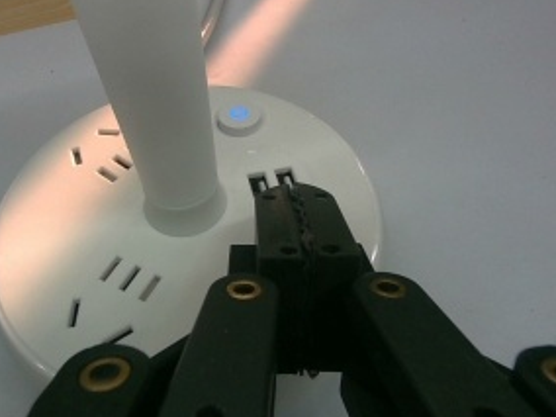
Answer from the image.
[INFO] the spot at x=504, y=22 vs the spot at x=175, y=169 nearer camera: The spot at x=175, y=169
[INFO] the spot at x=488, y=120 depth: 19.5 cm
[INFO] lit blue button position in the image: x=241, y=116
